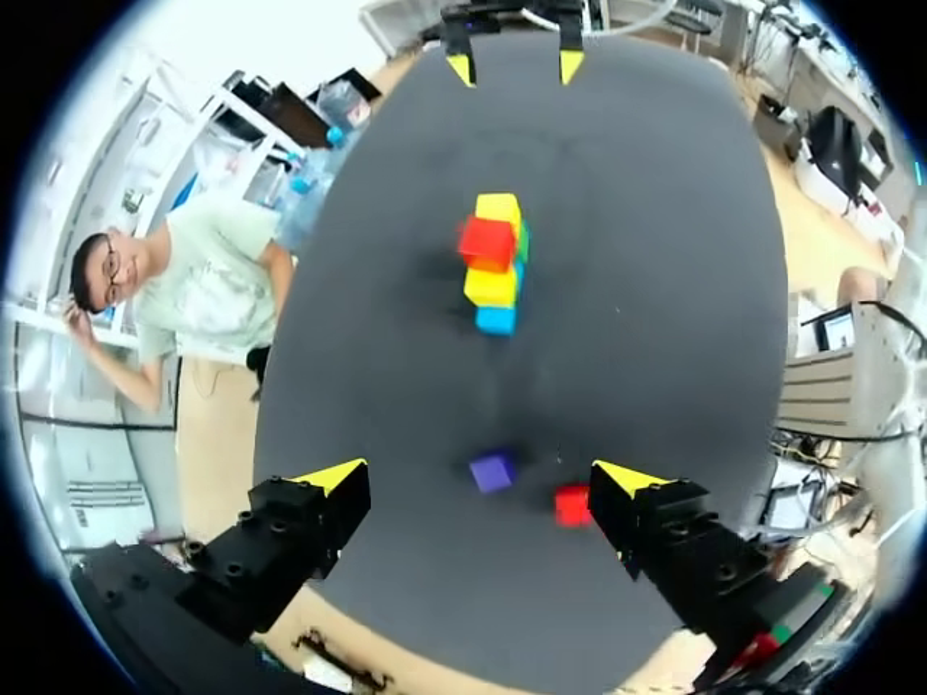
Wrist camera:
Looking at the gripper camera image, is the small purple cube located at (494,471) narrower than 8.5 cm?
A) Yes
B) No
A
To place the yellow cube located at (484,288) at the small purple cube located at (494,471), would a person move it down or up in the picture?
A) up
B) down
B
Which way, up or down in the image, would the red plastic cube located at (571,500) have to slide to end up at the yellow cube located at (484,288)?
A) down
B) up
B
